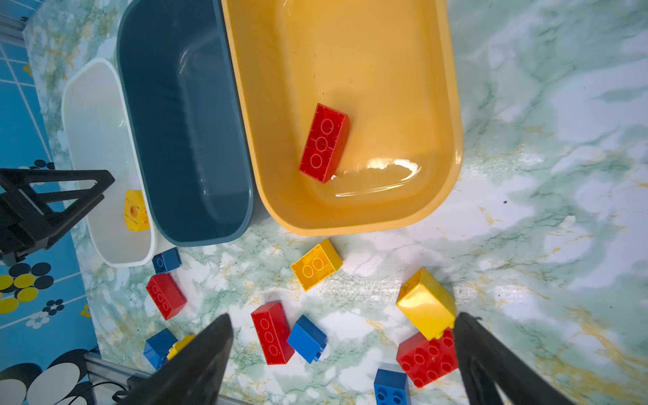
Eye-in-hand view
Of the two objects the yellow tub located at (361, 56) and the studs-up red brick located at (426, 359), which is at the greater distance from the gripper's fingertips?
=> yellow tub
Is the yellow lego located at (426, 302) or the red lego located at (329, 127) located farther from the gripper's fingertips?
=> red lego
